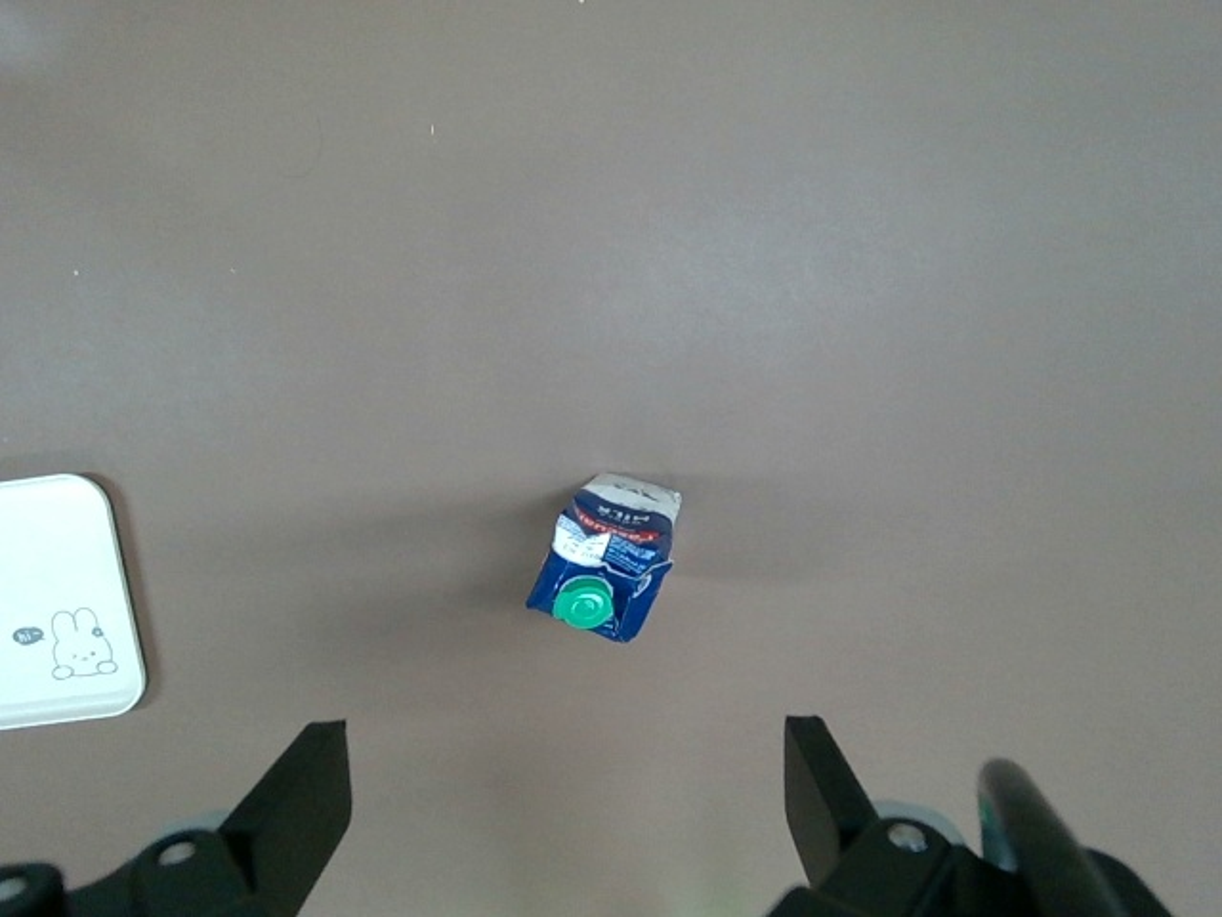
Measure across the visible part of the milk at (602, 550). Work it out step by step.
Real span ≈ 7.4 cm
Endpoints: (552, 531), (664, 574)
Span in pixels = √((664 − 552)² + (574 − 531)²) = 120 px
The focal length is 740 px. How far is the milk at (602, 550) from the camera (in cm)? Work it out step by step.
Depth = focal length × real span ÷ span in pixels = 740 × 7.4 ÷ 120 = 45.6 cm
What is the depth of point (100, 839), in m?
0.69
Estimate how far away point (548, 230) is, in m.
0.60
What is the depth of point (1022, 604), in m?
0.63
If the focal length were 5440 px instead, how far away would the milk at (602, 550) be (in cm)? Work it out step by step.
Depth = focal length × real span ÷ span in pixels = 5440 × 7.4 ÷ 120 = 335.5 cm
